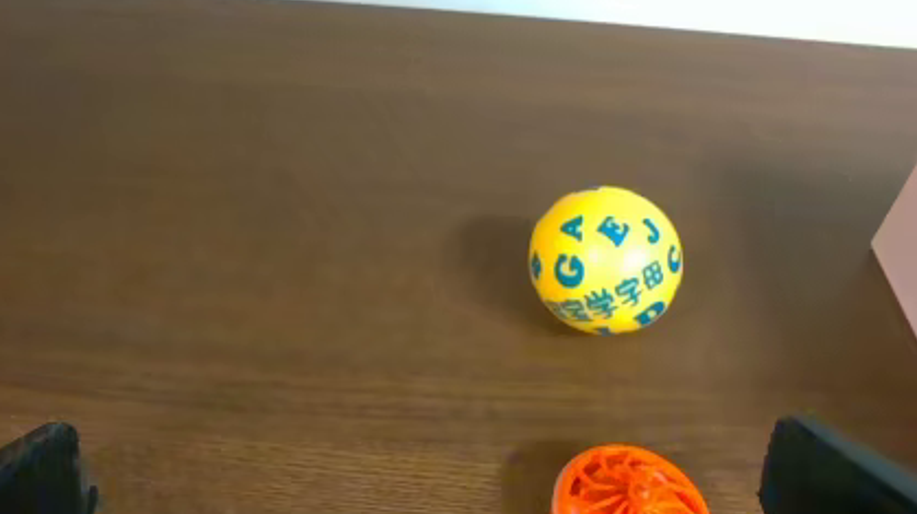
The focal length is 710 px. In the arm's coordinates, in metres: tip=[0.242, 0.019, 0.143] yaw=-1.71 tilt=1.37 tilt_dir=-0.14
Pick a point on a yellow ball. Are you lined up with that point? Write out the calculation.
Yellow ball: pixel (602, 248)
Spot straight below the gripper: below the image
Gap right in the image ≈ 0.073 m
Gap up in the image ≈ 0.163 m
Image right, in the arm's axes = (cos(yaw), sin(yaw)) = (cos(-1.71), sin(-1.71)) = (-0.139, -0.990)
Image up, in the arm's axes = (-sin(yaw), cos(yaw)) = (0.990, -0.139)
Move = gap right × image right + gap up × image up = 0.073 × (-0.139, -0.990) + 0.163 × (0.990, -0.139) = (0.151, -0.095) m
Target = tip + move = (0.242, 0.019) + (0.151, -0.095) = (0.393, -0.076) m
Length of the move = √(0.151² + (-0.095)²) = 0.178 m
Lined up (within 0.02 m)? 0.178 ≥ 0.02, so no
